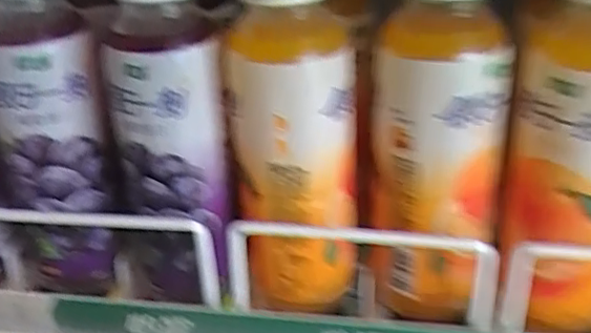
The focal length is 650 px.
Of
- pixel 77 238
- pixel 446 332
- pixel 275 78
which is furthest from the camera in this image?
pixel 77 238

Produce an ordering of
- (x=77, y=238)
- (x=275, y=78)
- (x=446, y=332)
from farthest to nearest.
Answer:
(x=77, y=238)
(x=446, y=332)
(x=275, y=78)

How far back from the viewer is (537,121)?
0.307 m

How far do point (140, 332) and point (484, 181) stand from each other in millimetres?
206

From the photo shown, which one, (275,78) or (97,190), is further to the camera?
(97,190)

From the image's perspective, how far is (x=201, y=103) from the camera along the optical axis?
1.058 feet

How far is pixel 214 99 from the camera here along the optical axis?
32.8cm

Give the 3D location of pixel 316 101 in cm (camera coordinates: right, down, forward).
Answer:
(1.0, -3.1, 30.9)

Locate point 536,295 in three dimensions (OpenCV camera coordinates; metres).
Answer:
(0.125, 0.067, 0.340)

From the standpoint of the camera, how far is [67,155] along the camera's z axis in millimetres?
355

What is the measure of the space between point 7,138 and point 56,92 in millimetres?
39

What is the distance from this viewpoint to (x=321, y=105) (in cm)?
31.0

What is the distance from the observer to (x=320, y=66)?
1.004 feet

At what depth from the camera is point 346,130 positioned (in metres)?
0.327

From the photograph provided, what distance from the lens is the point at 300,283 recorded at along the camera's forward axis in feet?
1.194

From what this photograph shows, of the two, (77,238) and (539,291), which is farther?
(77,238)

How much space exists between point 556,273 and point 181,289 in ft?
0.671

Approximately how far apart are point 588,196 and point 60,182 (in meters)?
0.273

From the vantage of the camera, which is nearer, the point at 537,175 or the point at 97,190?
the point at 537,175

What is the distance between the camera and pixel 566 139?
29.7 centimetres

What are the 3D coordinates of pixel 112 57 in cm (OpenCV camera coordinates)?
(-8.9, -5.3, 31.8)

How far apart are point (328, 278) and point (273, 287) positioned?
0.033 metres

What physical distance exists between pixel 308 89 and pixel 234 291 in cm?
12.4
